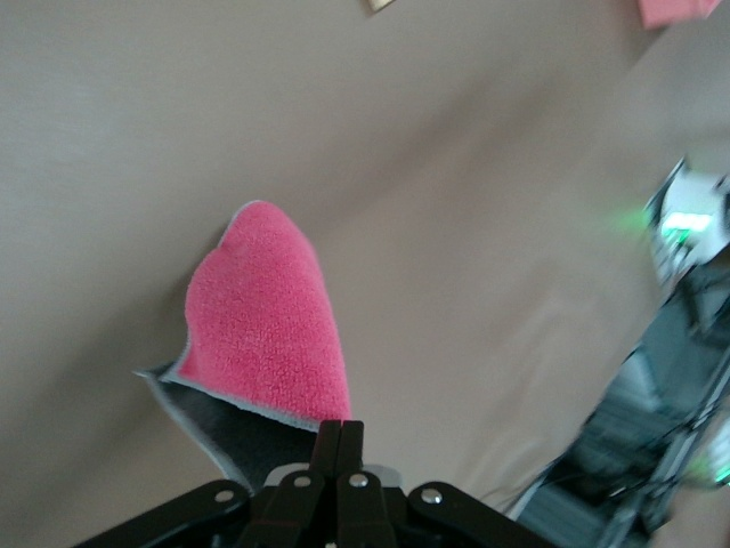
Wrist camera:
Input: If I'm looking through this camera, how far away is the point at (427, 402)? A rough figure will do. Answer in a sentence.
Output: Its depth is about 66 centimetres.
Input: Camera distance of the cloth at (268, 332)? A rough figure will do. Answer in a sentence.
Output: I'd say 20 centimetres.
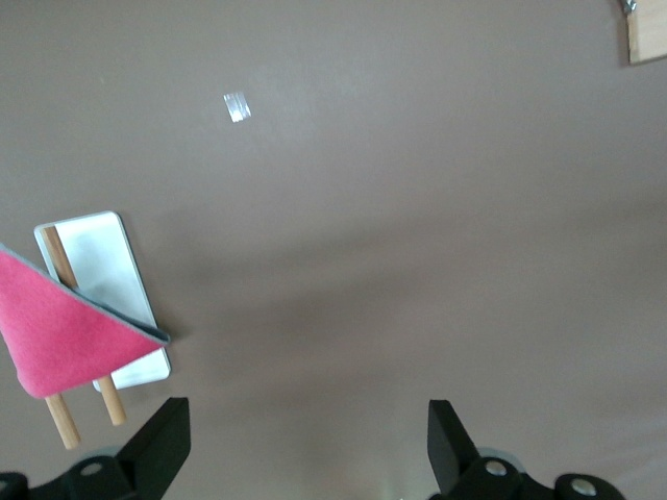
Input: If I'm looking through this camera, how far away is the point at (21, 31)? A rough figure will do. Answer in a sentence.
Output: Its depth is about 47 centimetres.
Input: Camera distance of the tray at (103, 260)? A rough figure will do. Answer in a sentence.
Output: I'd say 53 centimetres.
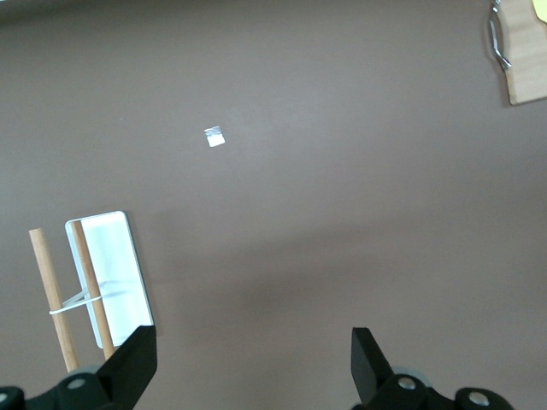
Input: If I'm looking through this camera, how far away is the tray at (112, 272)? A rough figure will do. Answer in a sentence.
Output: Its depth is about 59 centimetres.
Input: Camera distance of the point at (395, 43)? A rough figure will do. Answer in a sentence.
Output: I'd say 56 centimetres.
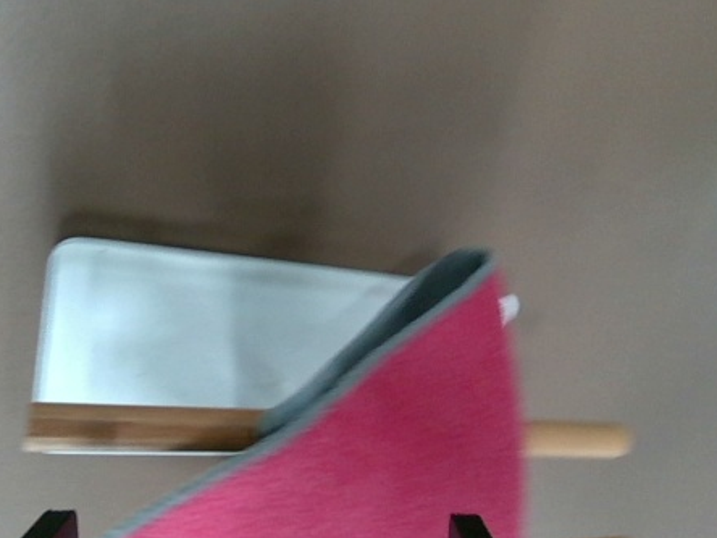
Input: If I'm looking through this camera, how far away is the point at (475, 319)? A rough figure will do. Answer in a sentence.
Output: Its depth is about 22 centimetres.
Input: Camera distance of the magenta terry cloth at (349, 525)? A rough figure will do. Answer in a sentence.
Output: I'd say 19 centimetres.
